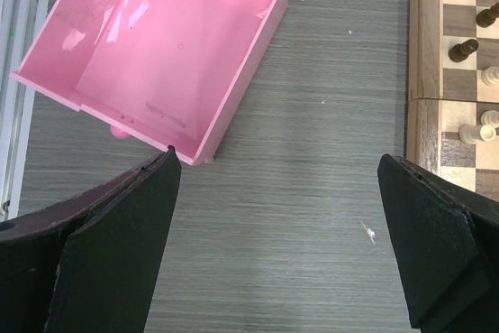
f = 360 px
Operator: Would pulling the pink tray at x=163, y=21 to the right bring it closer to the centre of the photo?
Robot: Yes.
Operator: Starting at the middle of the photo, does the path to the pink tray at x=163, y=21 head towards or away from the left border?
Robot: Towards.
Operator: As the wrist camera sees it, which direction, left or right, takes the gripper away from contact with the dark brown rook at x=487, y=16?
Robot: Left.
